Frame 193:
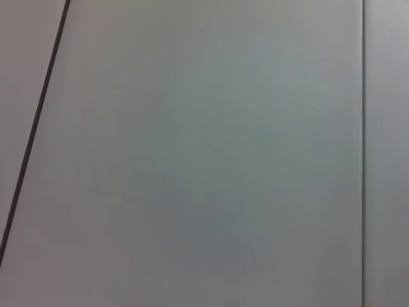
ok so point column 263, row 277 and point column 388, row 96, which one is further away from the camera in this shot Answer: point column 388, row 96
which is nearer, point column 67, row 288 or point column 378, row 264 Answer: Going with point column 67, row 288.
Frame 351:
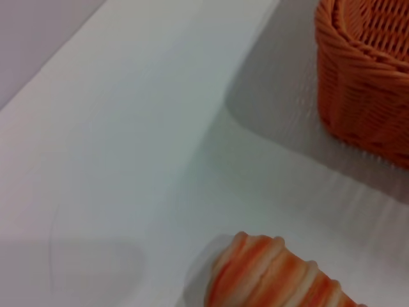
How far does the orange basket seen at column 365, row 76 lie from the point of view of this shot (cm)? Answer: The depth is 19 cm.
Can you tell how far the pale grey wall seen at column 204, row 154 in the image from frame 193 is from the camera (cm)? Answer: 42 cm or so.
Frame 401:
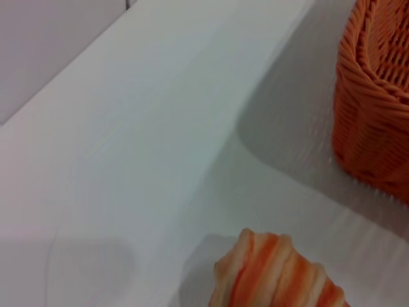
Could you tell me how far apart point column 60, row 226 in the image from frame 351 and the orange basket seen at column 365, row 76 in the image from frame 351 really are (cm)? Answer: Close to 19 cm.
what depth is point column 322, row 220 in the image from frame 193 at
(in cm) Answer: Close to 46 cm.
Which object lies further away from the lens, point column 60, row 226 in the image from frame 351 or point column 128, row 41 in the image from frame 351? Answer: The more distant is point column 128, row 41 in the image from frame 351.
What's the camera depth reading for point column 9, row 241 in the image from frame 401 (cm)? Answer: Its depth is about 23 cm.
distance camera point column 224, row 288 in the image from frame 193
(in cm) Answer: 40 cm.
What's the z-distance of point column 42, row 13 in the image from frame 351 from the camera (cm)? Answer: 27 cm.
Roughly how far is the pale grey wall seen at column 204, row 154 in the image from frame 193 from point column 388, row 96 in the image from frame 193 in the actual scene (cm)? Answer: Just about 29 cm.
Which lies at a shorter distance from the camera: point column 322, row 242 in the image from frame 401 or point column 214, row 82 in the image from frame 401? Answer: Point column 322, row 242 in the image from frame 401.
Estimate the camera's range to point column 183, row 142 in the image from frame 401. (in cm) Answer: It's about 27 cm away.
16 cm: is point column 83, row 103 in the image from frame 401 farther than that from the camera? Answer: yes
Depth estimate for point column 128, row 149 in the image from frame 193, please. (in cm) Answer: It's about 39 cm away.
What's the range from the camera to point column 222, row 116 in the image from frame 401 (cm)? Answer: Close to 28 cm.
